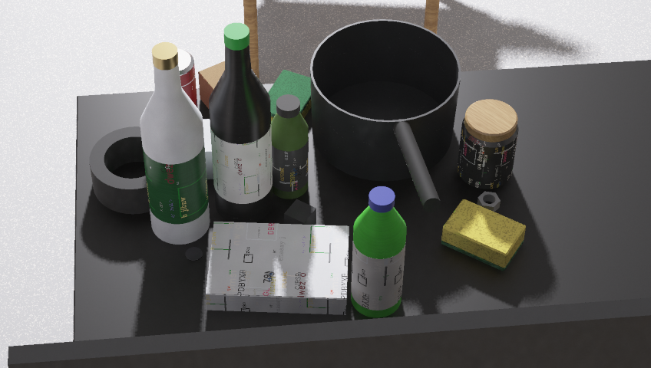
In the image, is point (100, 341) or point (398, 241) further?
point (398, 241)

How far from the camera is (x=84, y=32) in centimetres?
342.3

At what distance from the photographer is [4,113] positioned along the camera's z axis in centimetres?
324.1

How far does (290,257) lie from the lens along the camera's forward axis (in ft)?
6.067

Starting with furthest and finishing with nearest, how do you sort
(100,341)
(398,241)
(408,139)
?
(408,139)
(398,241)
(100,341)

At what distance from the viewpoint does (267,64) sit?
3357 mm

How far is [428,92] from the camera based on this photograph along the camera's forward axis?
6.843ft

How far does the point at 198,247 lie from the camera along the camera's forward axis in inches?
74.82

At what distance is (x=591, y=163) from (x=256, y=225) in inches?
18.62

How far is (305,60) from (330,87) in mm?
1302

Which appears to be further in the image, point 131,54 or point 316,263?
point 131,54

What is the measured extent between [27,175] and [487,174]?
56.73 inches

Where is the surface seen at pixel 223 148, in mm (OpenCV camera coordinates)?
(-127, -44, 1832)

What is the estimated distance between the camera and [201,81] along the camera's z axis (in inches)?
80.77

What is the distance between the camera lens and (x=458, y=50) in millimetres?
3396

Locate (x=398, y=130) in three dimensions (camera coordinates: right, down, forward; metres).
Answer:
(0.092, -0.068, 1.887)

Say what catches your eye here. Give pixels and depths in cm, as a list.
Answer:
- jar [487,144]: 190.8 cm
- pot [385,89]: 209.7 cm

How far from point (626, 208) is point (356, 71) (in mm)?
422
